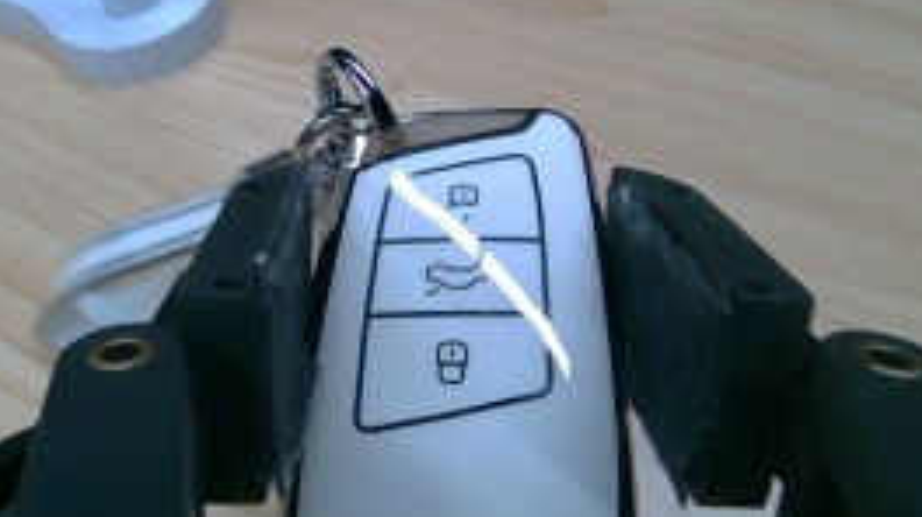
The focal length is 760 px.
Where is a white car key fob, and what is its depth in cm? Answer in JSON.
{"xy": [462, 501], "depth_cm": 8.2}
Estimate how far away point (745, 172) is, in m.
0.209
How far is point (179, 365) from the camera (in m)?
0.069
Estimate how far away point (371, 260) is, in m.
0.101
